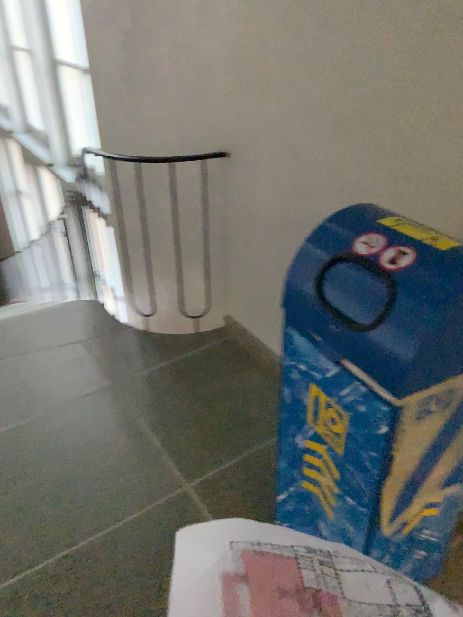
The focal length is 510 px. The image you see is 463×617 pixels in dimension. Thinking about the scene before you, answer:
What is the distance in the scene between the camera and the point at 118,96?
299 centimetres

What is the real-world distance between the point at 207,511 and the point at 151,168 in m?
2.03

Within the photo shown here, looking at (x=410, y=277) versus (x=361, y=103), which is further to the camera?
(x=361, y=103)

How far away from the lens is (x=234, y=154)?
7.33 ft

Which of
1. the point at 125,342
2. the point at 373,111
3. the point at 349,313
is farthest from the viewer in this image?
the point at 125,342

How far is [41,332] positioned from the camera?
8.81 ft

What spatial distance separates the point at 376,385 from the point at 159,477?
1.15m

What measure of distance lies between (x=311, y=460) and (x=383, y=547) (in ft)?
0.85

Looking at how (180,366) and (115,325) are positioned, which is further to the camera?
(115,325)

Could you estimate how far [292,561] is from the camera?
1.07 feet

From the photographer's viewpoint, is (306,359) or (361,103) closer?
(306,359)

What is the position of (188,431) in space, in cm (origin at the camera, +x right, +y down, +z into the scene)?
(-17, 53, 208)

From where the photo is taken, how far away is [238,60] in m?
1.99

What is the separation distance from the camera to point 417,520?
1.22m

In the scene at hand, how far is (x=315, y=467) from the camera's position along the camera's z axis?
4.24 ft

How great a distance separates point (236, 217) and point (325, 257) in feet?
4.23

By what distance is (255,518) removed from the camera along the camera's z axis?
1.68m

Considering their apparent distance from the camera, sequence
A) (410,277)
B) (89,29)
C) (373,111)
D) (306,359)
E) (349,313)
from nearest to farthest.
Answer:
(410,277), (349,313), (306,359), (373,111), (89,29)

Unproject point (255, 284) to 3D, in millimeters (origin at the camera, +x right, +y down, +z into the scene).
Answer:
(117, -81, 2395)

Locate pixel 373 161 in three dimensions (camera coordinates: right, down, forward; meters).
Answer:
(0.44, -0.43, 1.57)

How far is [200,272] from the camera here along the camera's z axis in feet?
9.51

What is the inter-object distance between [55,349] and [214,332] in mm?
802

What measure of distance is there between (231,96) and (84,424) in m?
1.48
